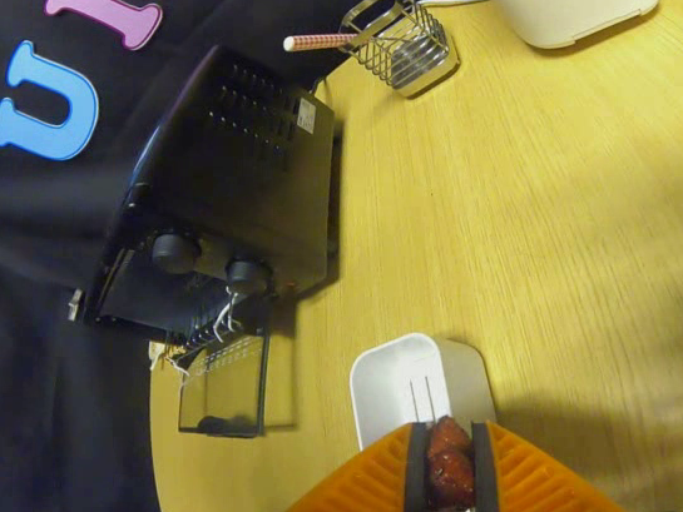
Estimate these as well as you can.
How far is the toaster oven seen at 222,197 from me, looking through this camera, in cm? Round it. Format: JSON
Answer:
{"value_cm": 31}
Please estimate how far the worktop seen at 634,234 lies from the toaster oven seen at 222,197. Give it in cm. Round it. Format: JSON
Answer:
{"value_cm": 29}
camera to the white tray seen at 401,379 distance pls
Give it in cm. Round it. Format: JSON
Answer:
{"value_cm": 25}
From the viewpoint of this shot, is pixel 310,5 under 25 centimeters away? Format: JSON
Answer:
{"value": false}
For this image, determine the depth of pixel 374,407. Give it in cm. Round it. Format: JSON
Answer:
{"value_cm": 23}
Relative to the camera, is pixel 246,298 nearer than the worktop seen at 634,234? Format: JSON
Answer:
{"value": false}
